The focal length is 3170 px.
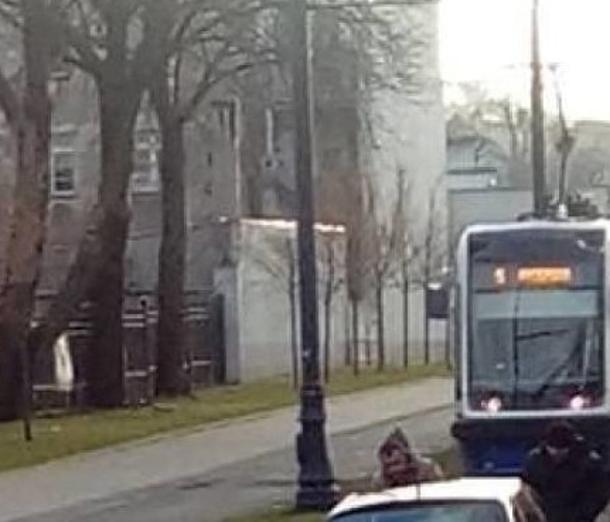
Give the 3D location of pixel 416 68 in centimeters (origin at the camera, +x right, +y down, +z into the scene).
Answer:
(252, -434, 7151)

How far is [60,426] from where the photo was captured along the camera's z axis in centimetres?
6086

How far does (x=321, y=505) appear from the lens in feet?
125

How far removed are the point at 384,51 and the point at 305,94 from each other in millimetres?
27454

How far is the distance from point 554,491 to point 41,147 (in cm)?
3784

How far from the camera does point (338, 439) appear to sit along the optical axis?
55.2 metres

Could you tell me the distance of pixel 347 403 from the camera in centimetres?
6903

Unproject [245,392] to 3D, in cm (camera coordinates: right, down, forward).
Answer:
(-142, 315, 7589)

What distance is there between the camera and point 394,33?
6359 cm

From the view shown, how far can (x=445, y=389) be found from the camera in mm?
75171

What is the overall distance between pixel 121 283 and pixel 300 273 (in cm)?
2806

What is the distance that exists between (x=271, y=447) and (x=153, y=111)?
1856 cm

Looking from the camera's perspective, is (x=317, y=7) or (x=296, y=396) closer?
(x=317, y=7)

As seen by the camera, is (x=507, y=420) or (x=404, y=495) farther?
(x=507, y=420)

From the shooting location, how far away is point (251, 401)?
71196 millimetres

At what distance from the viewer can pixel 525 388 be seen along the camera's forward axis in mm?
38721

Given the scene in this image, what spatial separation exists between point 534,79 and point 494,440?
55.8ft

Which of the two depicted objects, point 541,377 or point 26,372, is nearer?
point 541,377

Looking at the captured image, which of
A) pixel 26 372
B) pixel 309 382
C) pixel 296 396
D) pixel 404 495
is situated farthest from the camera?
pixel 296 396

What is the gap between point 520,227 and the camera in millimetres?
39087

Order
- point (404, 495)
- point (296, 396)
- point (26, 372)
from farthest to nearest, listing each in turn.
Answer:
point (296, 396) → point (26, 372) → point (404, 495)

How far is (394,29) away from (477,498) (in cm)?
4471

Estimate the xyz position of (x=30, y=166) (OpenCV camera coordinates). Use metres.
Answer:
(-5.18, -1.79, 59.98)
